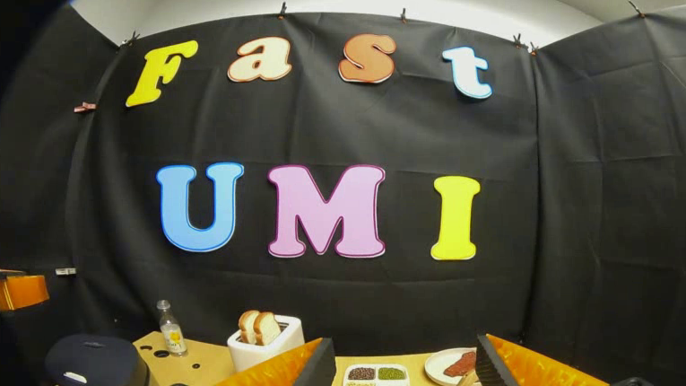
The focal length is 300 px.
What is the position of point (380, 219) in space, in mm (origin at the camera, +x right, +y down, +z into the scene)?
(121, 97, 923)

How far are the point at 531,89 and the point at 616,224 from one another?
2.625 feet

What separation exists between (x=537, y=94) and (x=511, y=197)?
0.584 m

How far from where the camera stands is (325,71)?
99.0 cm

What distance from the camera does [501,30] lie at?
1.059m

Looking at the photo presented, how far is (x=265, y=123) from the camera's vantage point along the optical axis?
3.123 ft

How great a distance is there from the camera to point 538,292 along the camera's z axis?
0.860m

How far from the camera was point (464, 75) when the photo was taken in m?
0.995

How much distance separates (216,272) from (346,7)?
1295mm

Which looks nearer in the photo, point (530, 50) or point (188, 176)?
point (188, 176)

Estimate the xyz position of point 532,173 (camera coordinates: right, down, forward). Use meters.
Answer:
(0.752, -0.103, 0.980)

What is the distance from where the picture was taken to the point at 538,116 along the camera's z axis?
1.001m

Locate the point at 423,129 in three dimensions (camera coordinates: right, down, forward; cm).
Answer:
(27.9, -26.1, 98.1)

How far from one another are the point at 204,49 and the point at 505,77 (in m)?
1.299

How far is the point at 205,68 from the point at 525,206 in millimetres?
1414

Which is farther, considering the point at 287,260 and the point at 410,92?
the point at 410,92

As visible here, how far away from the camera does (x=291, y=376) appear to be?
10.0 centimetres

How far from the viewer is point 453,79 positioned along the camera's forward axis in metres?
0.999

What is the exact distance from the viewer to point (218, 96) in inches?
37.32

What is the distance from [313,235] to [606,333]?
1047 millimetres

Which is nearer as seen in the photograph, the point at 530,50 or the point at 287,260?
the point at 287,260
